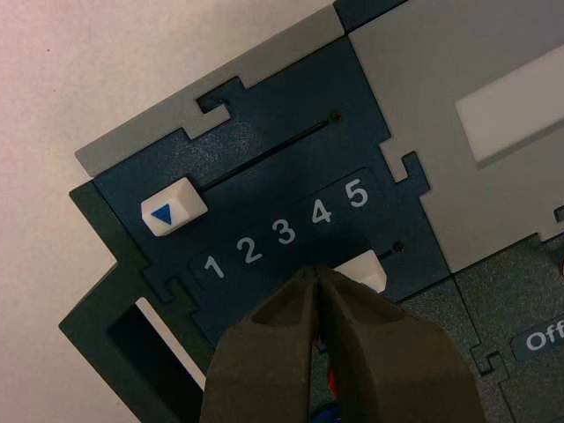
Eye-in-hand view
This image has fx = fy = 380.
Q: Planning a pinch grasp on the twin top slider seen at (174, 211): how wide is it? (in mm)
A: Just about 19 mm.
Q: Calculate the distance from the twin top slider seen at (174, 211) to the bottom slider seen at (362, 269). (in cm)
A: They're about 7.0 cm apart.
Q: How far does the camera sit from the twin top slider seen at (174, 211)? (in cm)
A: 12.1 cm, roughly.
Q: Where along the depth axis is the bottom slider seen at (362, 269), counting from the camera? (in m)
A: Looks like 0.141 m.
